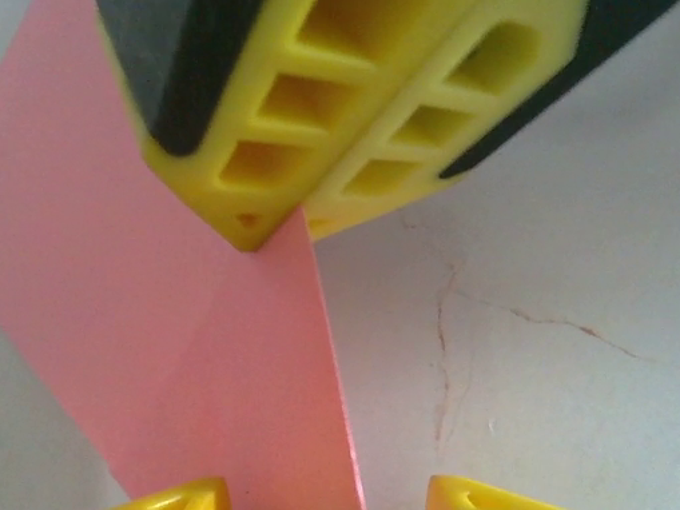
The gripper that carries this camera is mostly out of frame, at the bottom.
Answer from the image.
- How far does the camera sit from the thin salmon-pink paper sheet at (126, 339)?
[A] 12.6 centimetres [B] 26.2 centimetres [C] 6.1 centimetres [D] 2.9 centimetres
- [A]
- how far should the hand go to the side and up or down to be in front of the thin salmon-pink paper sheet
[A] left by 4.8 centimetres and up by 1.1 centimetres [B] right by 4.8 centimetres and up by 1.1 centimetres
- [A]
